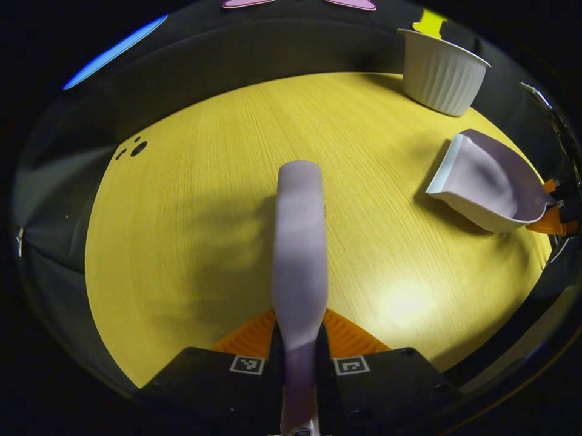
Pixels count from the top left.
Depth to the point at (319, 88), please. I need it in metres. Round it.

0.29

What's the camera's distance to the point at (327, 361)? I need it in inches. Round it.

3

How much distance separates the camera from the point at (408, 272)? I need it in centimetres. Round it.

15

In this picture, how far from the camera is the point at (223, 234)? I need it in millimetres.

190

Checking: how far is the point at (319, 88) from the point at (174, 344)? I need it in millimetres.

498

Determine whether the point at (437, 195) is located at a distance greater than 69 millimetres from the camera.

Yes.

